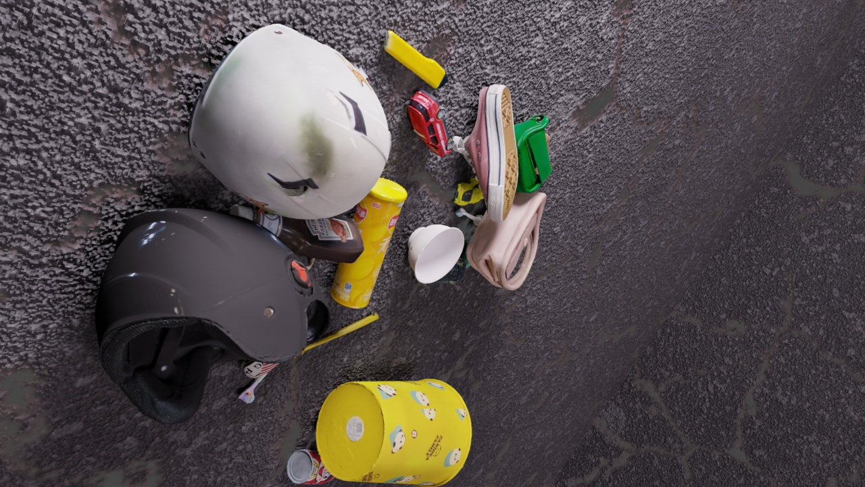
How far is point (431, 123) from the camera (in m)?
0.949
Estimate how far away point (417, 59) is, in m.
0.895
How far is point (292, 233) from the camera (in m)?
0.858
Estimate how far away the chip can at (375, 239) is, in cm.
100.5
